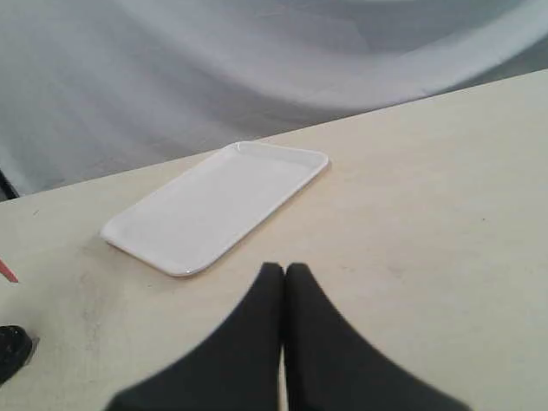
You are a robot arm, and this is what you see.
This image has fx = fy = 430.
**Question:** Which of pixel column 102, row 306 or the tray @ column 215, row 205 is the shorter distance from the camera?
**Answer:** That's pixel column 102, row 306.

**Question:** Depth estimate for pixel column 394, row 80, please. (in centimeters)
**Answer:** Somewhere near 114.3 cm.

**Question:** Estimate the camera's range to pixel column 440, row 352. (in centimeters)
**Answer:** It's roughly 30.4 cm from the lens.

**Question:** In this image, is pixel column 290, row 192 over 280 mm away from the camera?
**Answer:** yes

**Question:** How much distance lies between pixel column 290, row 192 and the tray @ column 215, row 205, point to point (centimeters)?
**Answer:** It's about 9.7 cm.

